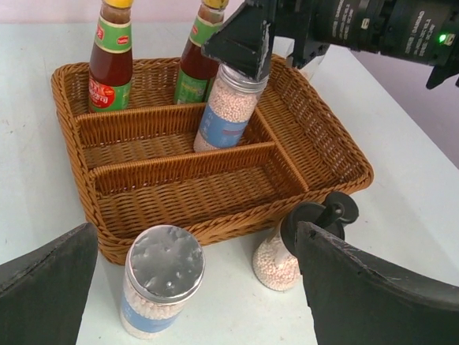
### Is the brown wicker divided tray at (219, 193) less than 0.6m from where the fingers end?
yes

